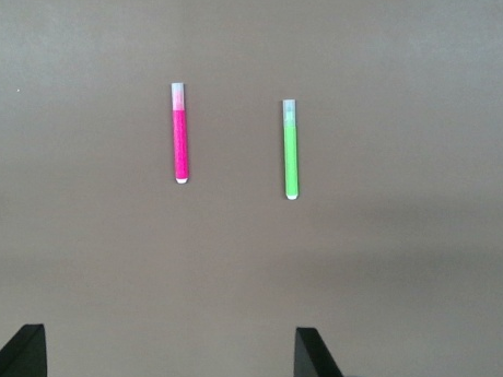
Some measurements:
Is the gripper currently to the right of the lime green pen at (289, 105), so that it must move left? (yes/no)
No
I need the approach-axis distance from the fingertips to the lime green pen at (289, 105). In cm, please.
Estimated 40.8 centimetres.
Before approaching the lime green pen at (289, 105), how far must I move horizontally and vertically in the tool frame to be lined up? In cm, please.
It's 12.8 centimetres right and 11.7 centimetres up in the gripper's frame.
